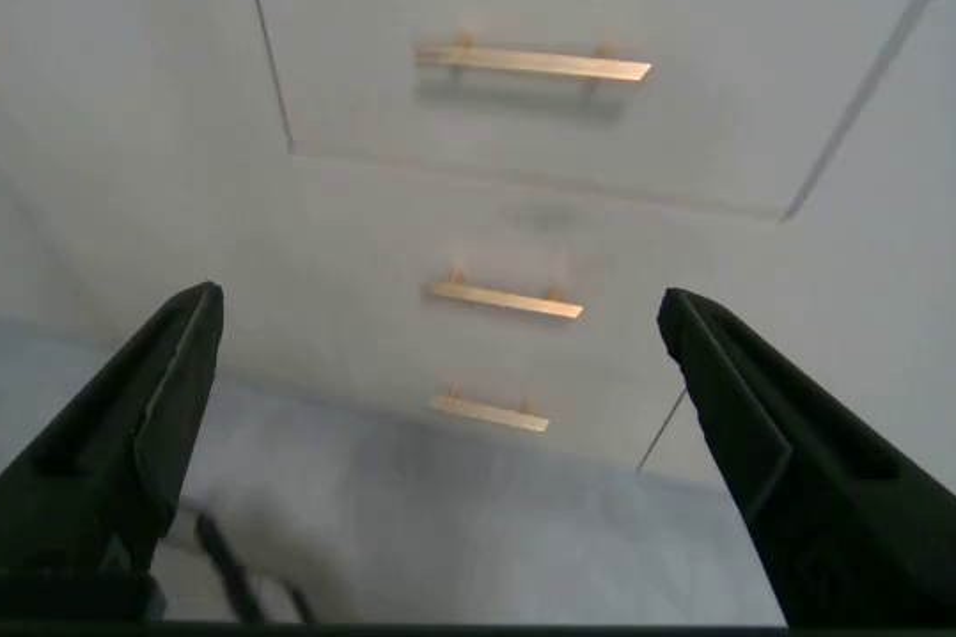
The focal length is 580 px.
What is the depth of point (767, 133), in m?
0.35
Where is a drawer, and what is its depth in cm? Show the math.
Position in the image: (703, 137)
Endpoints: (284, 108), (846, 108)
Apparent size = 846 - 284 = 562 px
Physical size ≈ 36.8 cm
Distance from the camera = focal length * physical size / apparent size = 580 * 36.8 / 562 = 38.0 cm
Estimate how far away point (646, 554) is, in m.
0.74
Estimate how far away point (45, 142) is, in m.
0.58
